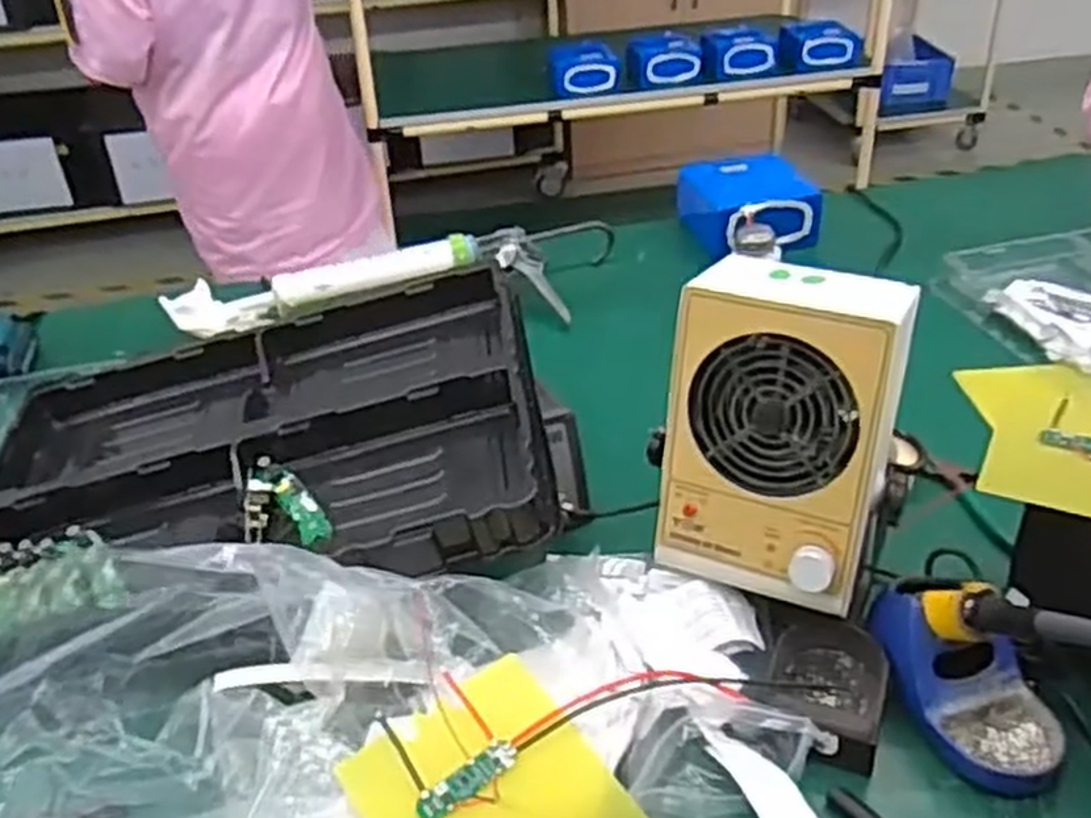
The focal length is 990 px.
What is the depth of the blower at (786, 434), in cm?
69.5
